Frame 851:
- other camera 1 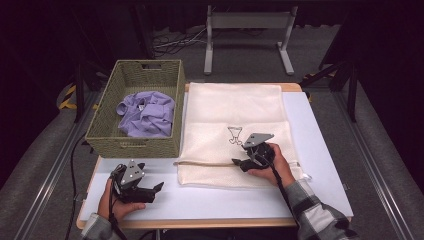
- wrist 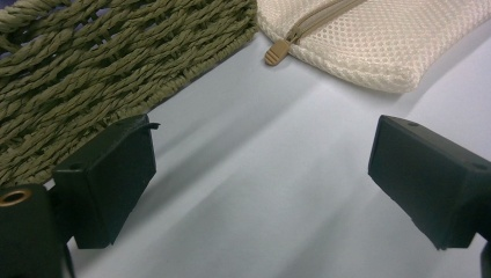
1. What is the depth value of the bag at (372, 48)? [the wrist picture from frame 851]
Approximately 158 millimetres
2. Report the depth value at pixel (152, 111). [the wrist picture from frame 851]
Approximately 147 millimetres
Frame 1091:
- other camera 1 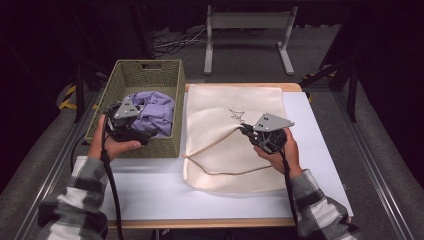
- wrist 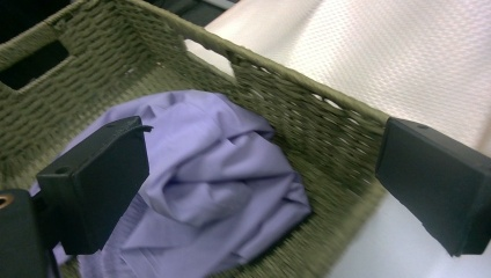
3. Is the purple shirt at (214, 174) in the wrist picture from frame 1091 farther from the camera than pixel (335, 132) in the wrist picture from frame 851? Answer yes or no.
Yes
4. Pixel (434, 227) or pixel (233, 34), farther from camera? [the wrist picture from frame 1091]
Pixel (233, 34)
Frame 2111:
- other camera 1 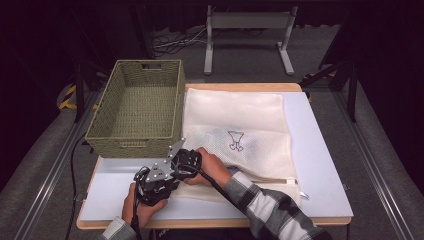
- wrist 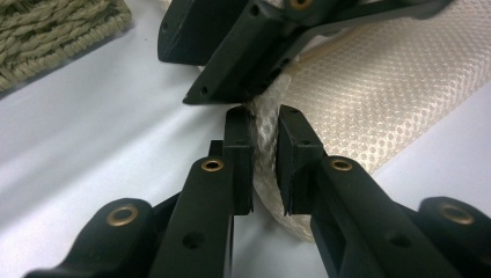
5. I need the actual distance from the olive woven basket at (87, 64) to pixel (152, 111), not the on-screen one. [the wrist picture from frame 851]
Approximately 45 millimetres
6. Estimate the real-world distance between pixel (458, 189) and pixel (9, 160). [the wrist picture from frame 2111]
Approximately 194 millimetres
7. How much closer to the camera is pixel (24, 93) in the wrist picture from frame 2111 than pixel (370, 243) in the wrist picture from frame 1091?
94 millimetres
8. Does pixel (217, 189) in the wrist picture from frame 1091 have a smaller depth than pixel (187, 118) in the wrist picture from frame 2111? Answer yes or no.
No
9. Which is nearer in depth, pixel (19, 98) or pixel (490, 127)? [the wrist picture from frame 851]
Pixel (19, 98)
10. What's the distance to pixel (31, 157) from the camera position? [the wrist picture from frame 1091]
Approximately 333 millimetres
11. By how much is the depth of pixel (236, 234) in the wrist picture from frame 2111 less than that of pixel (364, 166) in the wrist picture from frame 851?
25 millimetres
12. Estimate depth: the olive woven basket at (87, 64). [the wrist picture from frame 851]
Approximately 107 millimetres
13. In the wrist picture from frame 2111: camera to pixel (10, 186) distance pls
Approximately 96 millimetres
